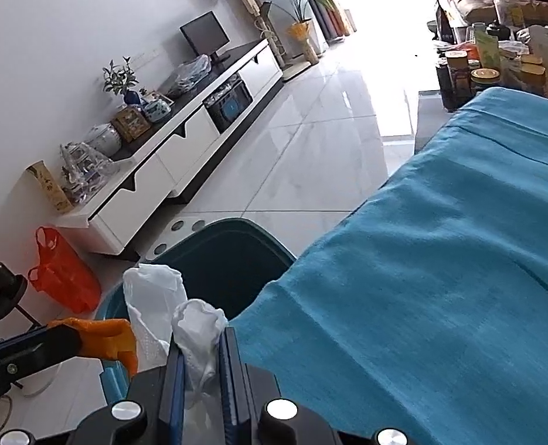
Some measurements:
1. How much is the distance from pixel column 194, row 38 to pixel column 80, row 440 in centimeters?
approximately 267.5 centimeters
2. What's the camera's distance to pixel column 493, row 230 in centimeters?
approximately 18.0 centimeters
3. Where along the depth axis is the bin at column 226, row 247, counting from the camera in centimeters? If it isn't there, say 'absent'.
approximately 38.4 centimeters
